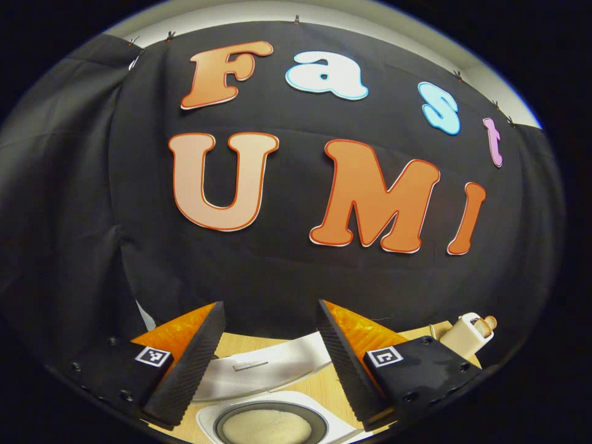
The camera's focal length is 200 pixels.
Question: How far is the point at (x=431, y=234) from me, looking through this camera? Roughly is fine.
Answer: 0.52m.

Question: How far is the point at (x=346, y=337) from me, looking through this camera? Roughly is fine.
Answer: 0.09m.

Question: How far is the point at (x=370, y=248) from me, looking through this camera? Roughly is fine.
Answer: 0.52m.

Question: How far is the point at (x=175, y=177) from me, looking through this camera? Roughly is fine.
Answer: 0.48m.

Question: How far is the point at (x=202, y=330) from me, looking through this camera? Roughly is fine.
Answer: 0.09m.

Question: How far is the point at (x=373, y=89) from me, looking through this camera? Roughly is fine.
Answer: 0.41m.

